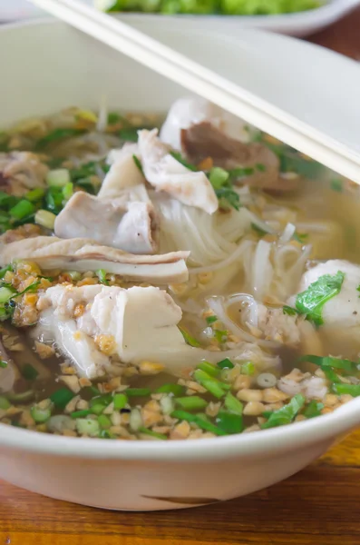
In this image, which is closer: point (x=226, y=180) or the herb garnish @ (x=318, y=296)?
herb garnish @ (x=318, y=296)
The pork meat slice @ (x=116, y=322) vs point (x=113, y=203): is the first one farther from the camera?
no
In this picture, how far from the camera is point (x=46, y=450) in centimeters? A rough figure will do. Digits only.
23
Along the viewing direction, how far away is point (x=35, y=388) in centimeters? A rough figure will do. Digits only.
30
